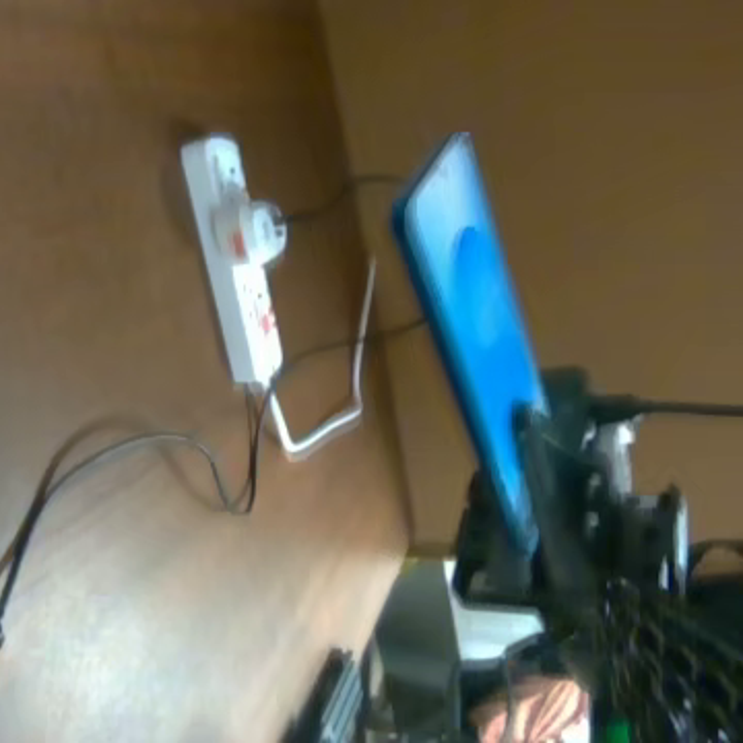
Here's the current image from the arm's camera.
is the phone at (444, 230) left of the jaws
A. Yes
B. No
B
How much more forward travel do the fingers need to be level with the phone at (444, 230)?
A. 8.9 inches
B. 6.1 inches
B
